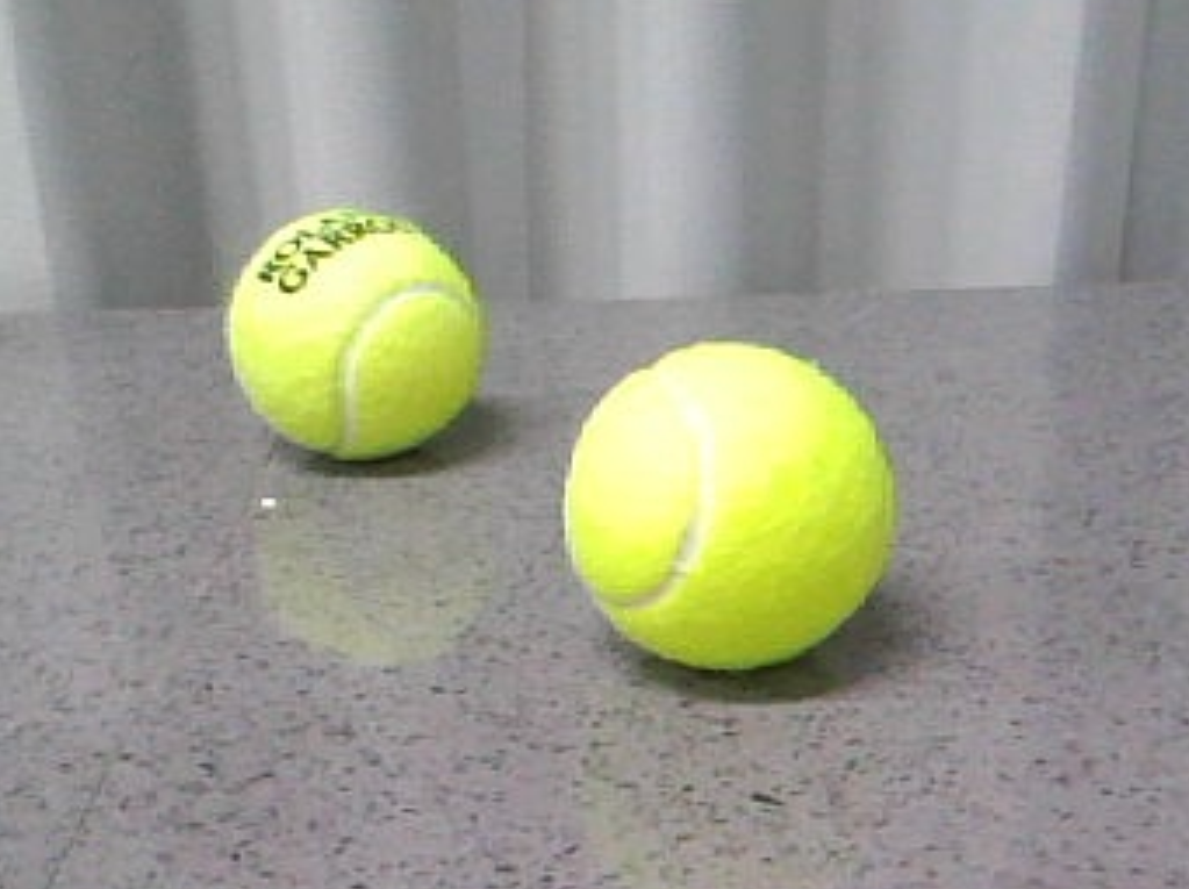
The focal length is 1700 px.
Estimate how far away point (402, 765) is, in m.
0.314
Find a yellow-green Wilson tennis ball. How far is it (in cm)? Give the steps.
Pixel: (733, 507)
Opposite edges: (566, 505), (894, 505)
Apparent size = 894 - 566 = 328 px
True size ≈ 6.1 cm
Depth = focal length × true size / apparent size = 1700 × 6.1 / 328 = 31.6 cm
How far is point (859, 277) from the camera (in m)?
0.631
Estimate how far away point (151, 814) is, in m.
0.302
